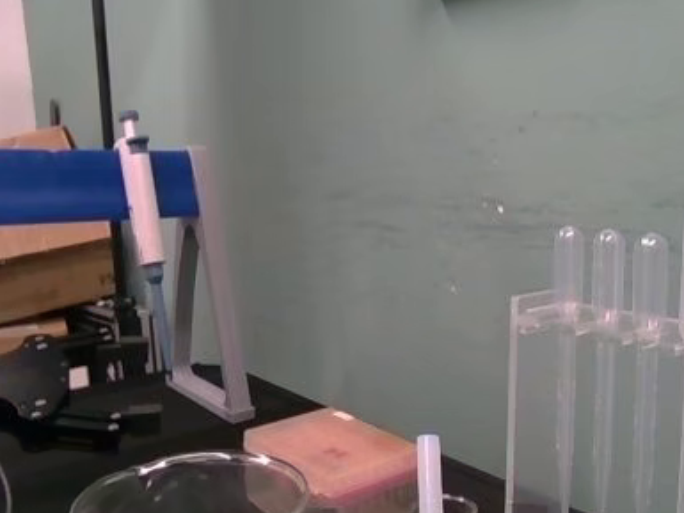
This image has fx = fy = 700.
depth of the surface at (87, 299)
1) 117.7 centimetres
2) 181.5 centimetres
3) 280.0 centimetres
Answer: 2
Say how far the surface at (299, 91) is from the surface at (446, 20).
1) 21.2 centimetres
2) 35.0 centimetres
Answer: 2
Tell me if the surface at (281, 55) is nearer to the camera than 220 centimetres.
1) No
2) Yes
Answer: 2
